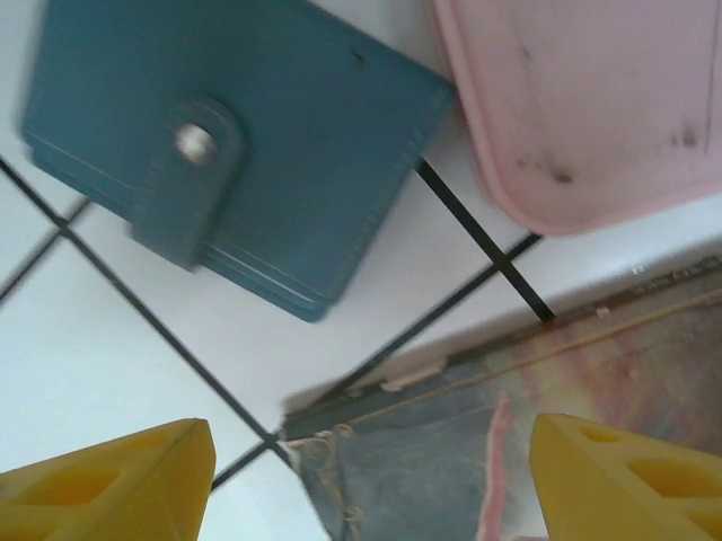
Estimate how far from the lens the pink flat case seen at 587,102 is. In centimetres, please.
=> The pink flat case seen at 587,102 sits about 11.4 cm away.
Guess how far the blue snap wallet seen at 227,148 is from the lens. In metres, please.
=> Looks like 0.115 m.
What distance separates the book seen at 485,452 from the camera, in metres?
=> That's 0.144 m.
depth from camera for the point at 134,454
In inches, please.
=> Roughly 2.9 in.
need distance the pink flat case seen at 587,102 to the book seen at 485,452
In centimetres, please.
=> It's about 10.8 cm.
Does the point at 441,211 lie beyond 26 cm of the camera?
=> No
